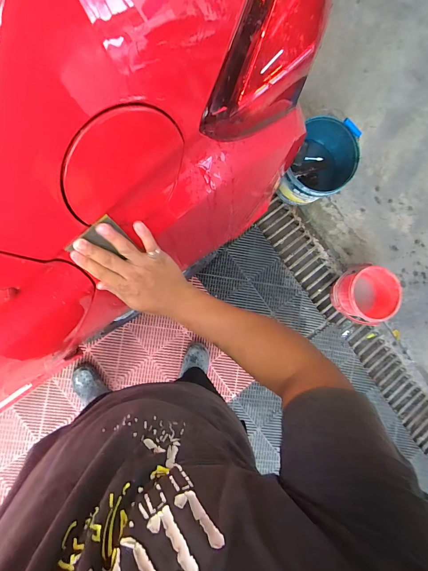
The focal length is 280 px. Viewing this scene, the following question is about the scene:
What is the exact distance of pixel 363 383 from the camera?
1.435 meters

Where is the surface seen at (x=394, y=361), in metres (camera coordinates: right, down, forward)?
(1.015, 0.425, 1.582)

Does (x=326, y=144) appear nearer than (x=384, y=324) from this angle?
Yes

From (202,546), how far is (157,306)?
0.302 metres

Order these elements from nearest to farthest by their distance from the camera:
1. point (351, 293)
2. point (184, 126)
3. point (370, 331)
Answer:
point (184, 126) < point (351, 293) < point (370, 331)

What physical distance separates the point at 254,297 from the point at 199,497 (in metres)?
1.179

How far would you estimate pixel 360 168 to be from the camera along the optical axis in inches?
67.17

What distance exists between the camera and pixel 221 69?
331 mm

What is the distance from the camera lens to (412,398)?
5.519 feet

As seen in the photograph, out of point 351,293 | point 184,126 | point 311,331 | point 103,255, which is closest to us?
point 184,126

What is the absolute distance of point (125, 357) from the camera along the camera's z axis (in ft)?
4.252

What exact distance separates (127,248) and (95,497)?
0.958 feet

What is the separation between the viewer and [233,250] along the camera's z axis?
4.589 feet

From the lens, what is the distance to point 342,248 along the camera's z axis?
161.5cm

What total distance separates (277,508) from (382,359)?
1.570 m

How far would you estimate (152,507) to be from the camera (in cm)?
22.3

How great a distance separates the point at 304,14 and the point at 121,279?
1.341 ft

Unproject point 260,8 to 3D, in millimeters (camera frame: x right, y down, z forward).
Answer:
(52, -309, 314)

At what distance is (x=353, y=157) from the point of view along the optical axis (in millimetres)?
1216

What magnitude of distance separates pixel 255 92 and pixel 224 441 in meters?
0.476

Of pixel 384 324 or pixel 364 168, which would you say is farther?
pixel 364 168

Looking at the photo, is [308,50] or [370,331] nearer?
[308,50]

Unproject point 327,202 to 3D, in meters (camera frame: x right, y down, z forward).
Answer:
(0.613, -0.450, 1.524)
